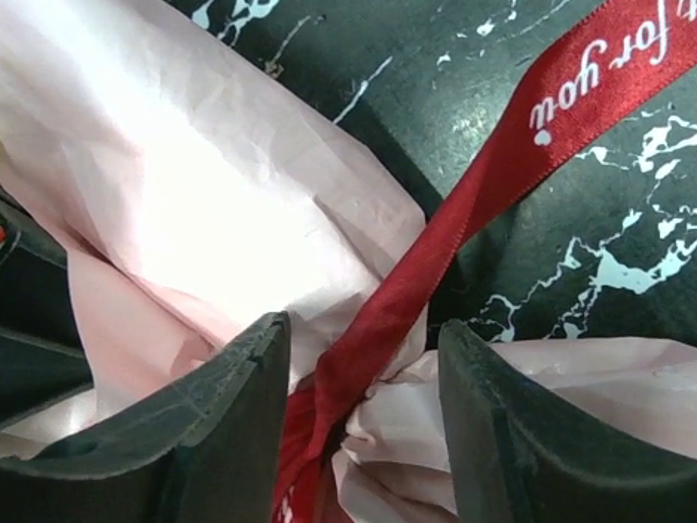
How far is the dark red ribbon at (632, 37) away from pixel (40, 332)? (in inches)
6.5 in.

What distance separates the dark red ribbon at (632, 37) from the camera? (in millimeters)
152 mm.

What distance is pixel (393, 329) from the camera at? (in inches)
6.1 in.

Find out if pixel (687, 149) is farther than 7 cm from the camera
Yes.

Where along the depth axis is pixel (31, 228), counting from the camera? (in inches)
6.1 in.

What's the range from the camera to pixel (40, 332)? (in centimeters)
16.7 cm.

